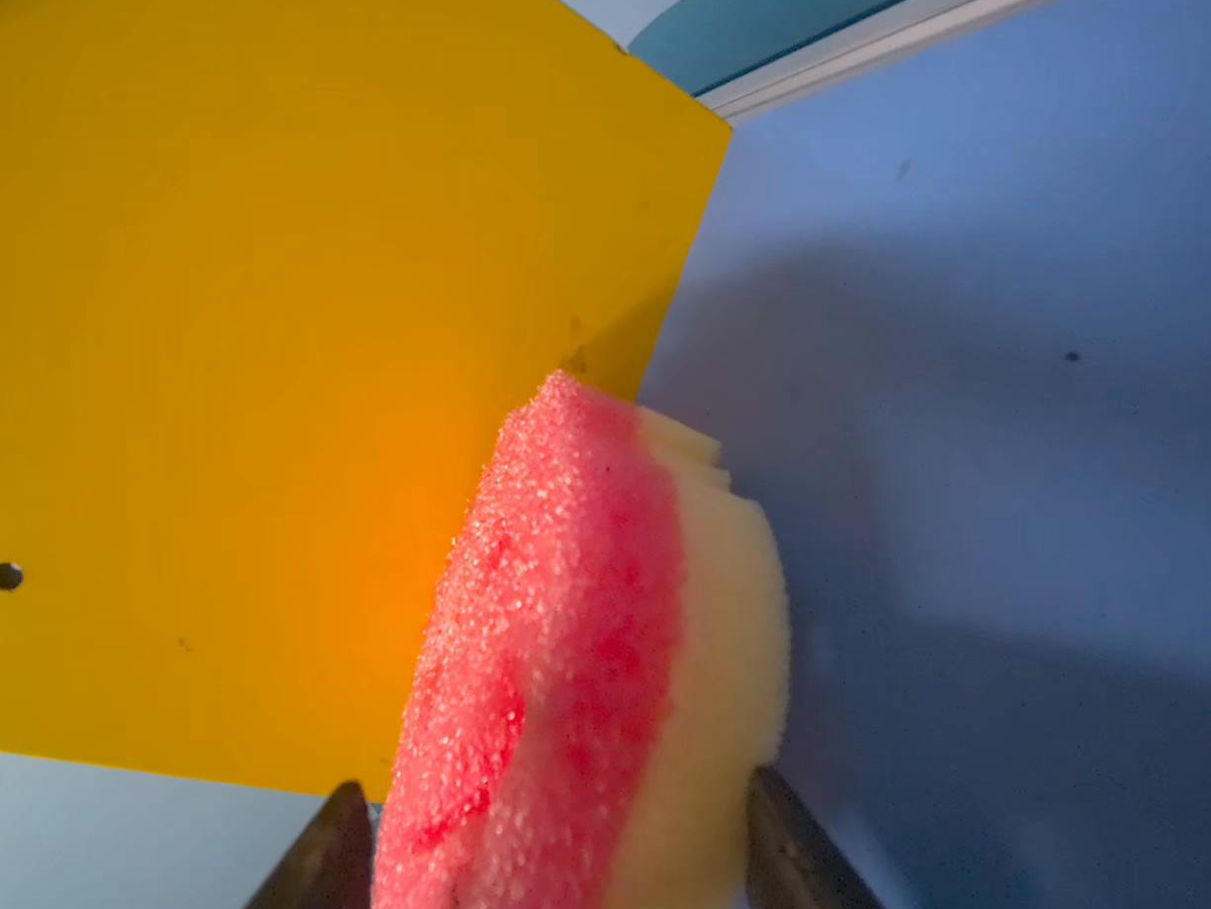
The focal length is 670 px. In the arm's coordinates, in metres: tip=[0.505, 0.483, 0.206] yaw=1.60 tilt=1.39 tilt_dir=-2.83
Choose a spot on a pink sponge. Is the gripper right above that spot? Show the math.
Pink sponge: pixel (600, 686)
Where the gripper would land: (536, 808)
Error right in the image ≈ 0.013 m
Error up in the image ≈ 0.012 m
Image right, in the arm's axes = (cos(yaw), sin(yaw)) = (cos(1.60), sin(1.60)) = (-0.029, 1.000)
Image up, in the arm's axes = (-sin(yaw), cos(yaw)) = (-1.000, -0.029)
Move = error right × image right + error up × image up = 0.013 × (-0.029, 1.000) + 0.012 × (-1.000, -0.029) = (-0.012, 0.013) m
Target = tip + move = (0.505, 0.483) + (-0.012, 0.013) = (0.493, 0.496) m
Distance to move = √((-0.012)² + 0.013²) = 0.018 m
Lined up (within 0.02 m)? 0.018 < 0.02, so yes
